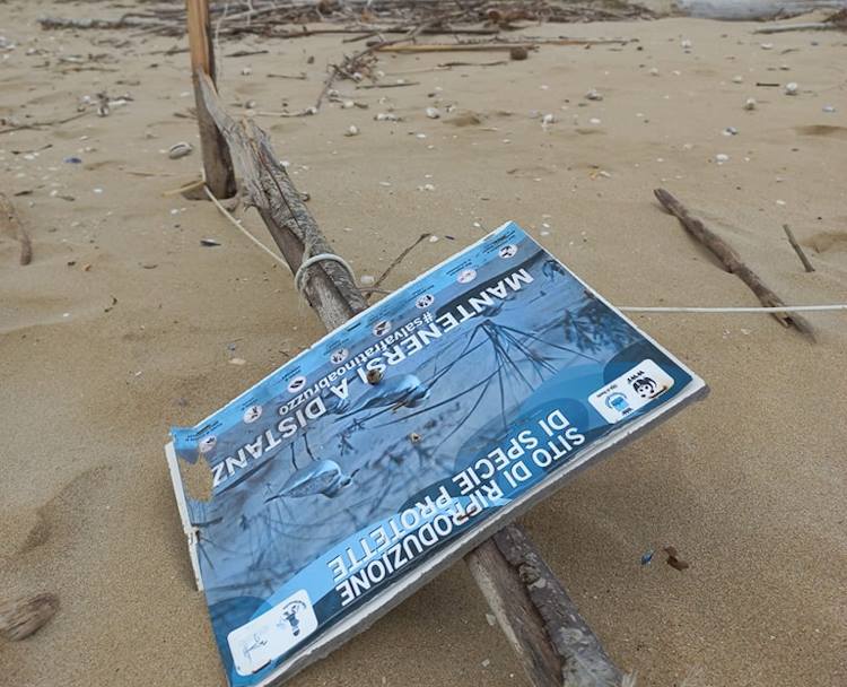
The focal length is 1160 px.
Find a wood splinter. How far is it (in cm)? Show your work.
Pixel: (732, 262)
Opposite edges: (656, 189), (813, 340)
Apparent size = √((813 − 656)² + (340 − 189)²) = 218 px
Actual size ≈ 37.4 cm
Depth = focal length × actual size ÷ apparent size = 1160 × 37.4 ÷ 218 = 199.0 cm
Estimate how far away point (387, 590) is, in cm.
122.9
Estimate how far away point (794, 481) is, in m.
1.496
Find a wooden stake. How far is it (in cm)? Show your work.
Pixel: (494, 558)
Opposite edges: (200, 79), (579, 685)
Apparent size = √((579 − 200)² + (685 − 79)²) = 715 px
Actual size ≈ 76.5 cm
Depth = focal length × actual size ÷ apparent size = 1160 × 76.5 ÷ 715 = 124.1 cm
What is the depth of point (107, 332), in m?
1.838
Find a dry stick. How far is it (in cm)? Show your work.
Pixel: (489, 45)
Opposite edges: (376, 48), (627, 41)
Apparent size = √((627 − 376)² + (48 − 41)²) = 251 px
Actual size ≈ 82.0 cm
Depth = focal length × actual size ÷ apparent size = 1160 × 82.0 ÷ 251 = 379.0 cm
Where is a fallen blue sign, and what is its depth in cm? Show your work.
Pixel: (407, 449)
Opposite edges: (199, 584), (610, 309)
Apparent size = √((610 − 199)² + (584 − 309)²) = 495 px
Actual size ≈ 55.9 cm
Depth = focal length × actual size ÷ apparent size = 1160 × 55.9 ÷ 495 = 131.0 cm
